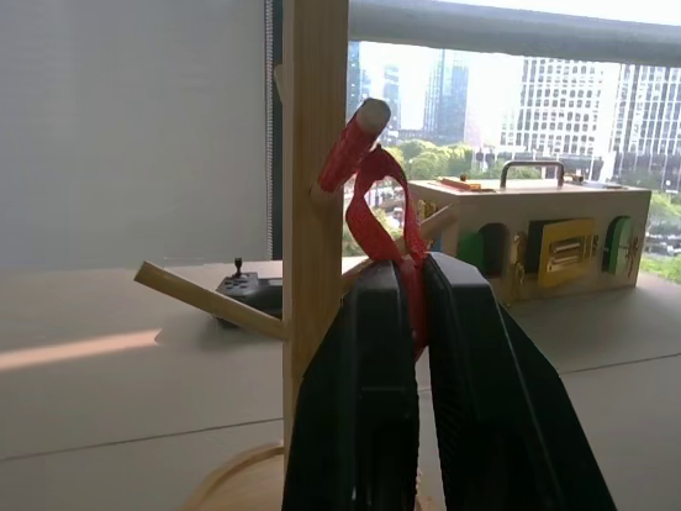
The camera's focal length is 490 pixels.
Question: Who's closer to the camera, the spot at pixel (543, 83) or the spot at pixel (260, 316)?
Answer: spot at pixel (260, 316)

Question: Does the spot at pixel (140, 90) lie beyond 50 cm of the camera? Return a boolean.
Answer: True

Question: What's the depth of the spot at pixel (524, 373) in this frame? I need it in cm. A rough figure will do. Digits only.
Answer: 7

Question: Can you tell how far the spot at pixel (550, 286) is from the camera? I need it in cm. A rough figure will do. Digits only.
Answer: 56

Question: What is the depth value of the spot at pixel (227, 473)? I need it in cm. A rough figure will do. Digits only.
Answer: 26

Question: Please report the distance between the lens and the spot at pixel (496, 185). I need it in cm. A rough figure will do. Digits only.
Answer: 57

